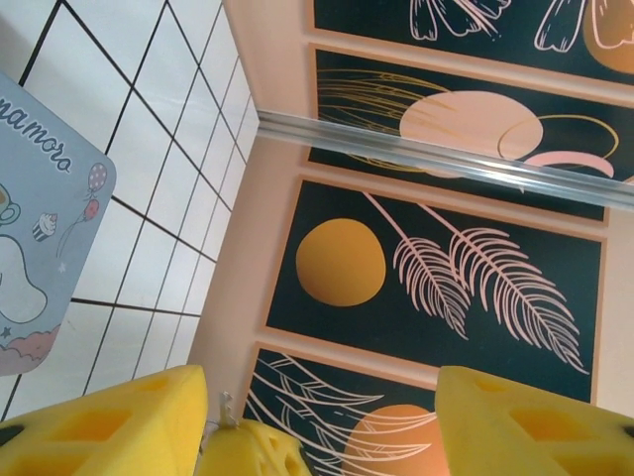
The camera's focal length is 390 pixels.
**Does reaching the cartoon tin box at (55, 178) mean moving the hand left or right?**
left

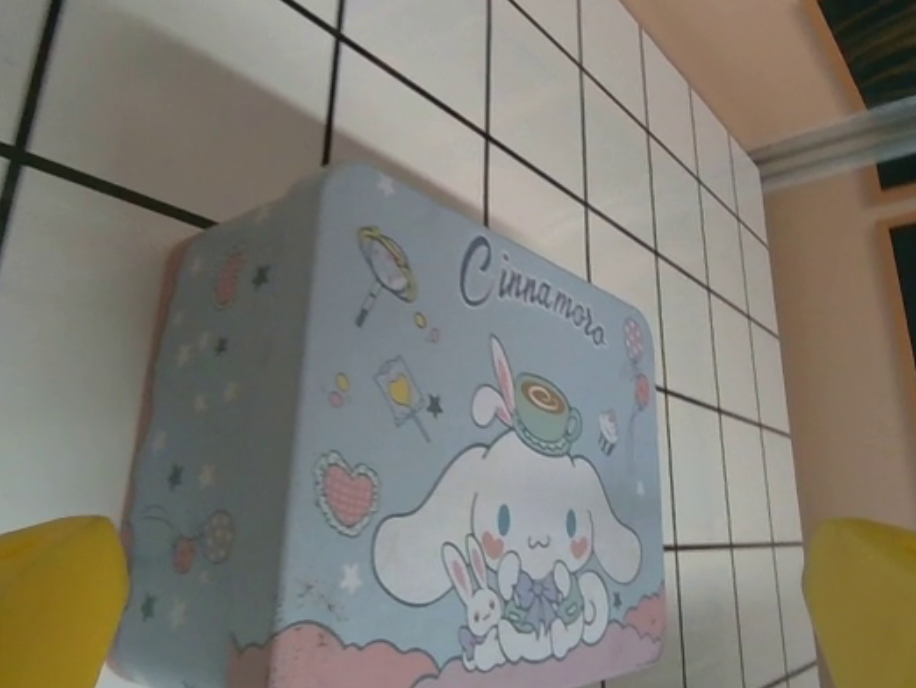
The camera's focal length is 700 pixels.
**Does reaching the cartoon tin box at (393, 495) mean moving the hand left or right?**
left

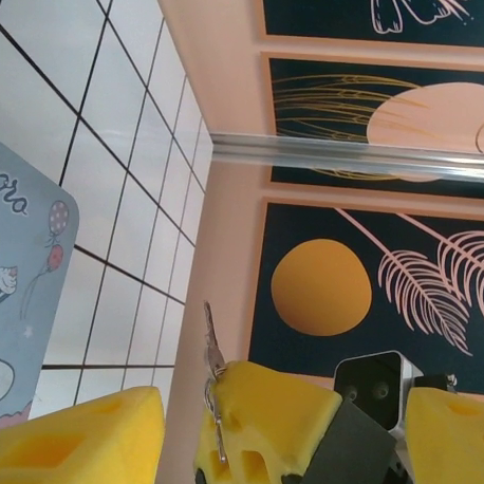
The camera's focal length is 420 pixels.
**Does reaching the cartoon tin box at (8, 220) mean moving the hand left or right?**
left

